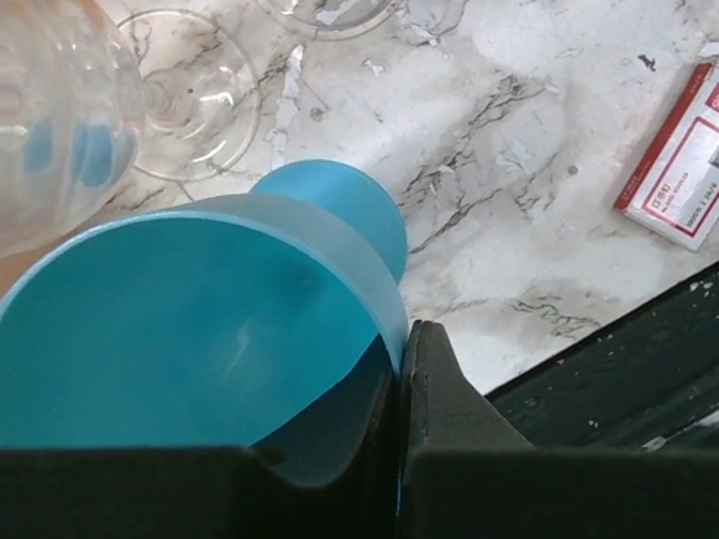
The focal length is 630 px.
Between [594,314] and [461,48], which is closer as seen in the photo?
[461,48]

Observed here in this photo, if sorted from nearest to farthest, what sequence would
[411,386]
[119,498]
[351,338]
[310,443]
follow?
[119,498]
[310,443]
[411,386]
[351,338]

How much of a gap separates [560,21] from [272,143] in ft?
0.422

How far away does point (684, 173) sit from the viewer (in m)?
0.242

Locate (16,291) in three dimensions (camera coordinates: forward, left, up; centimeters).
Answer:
(12.3, 6.2, -0.4)

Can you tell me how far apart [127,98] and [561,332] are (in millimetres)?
204

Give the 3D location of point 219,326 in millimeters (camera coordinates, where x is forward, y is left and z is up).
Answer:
(177, 37, -15)

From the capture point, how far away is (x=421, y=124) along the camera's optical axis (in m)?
0.262

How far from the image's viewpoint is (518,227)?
26.9 cm

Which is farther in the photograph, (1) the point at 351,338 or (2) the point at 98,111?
(1) the point at 351,338

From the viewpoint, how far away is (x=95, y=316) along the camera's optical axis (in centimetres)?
14.8

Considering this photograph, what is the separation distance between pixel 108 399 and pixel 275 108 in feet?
0.490

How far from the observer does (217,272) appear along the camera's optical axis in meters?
0.170

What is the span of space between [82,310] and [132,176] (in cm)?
14.8

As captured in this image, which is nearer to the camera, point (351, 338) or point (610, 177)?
point (351, 338)

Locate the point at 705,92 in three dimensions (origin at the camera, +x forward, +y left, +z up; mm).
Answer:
(233, -137, 70)

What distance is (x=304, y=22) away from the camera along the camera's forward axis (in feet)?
0.838

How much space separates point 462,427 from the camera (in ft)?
0.275

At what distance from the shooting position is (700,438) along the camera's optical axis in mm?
284

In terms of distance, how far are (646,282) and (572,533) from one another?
26.8 centimetres

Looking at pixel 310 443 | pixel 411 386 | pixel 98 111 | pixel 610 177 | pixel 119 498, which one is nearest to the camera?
pixel 119 498

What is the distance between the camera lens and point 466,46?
25.2 cm
